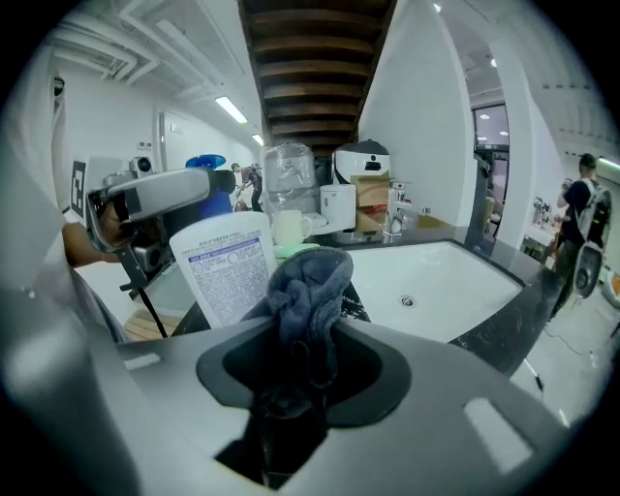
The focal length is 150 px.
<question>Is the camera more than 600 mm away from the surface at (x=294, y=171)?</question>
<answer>yes</answer>
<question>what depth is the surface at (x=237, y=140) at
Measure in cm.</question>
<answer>333.5</answer>
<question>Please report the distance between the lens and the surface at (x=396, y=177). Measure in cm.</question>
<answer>127.7</answer>
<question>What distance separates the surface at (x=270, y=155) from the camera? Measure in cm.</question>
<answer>121.5</answer>
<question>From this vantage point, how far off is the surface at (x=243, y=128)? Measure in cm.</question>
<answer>317.0</answer>
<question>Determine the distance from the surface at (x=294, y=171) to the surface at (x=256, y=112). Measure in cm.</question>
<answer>262.1</answer>
